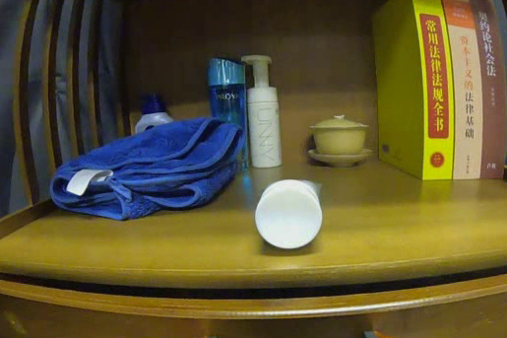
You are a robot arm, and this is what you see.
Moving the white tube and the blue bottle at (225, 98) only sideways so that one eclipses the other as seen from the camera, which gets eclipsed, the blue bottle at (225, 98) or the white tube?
the blue bottle
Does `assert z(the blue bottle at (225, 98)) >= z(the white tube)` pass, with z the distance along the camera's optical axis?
yes
